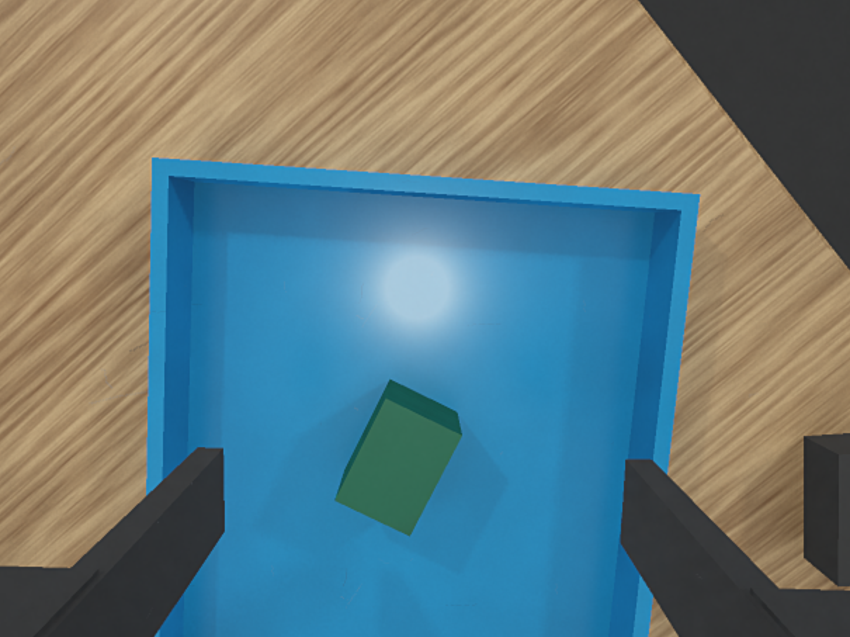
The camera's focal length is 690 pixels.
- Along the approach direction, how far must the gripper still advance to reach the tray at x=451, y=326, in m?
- About 0.065 metres along the axis.
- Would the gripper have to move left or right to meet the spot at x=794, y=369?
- Right for the spot at x=794, y=369.
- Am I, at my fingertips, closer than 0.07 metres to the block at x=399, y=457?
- yes
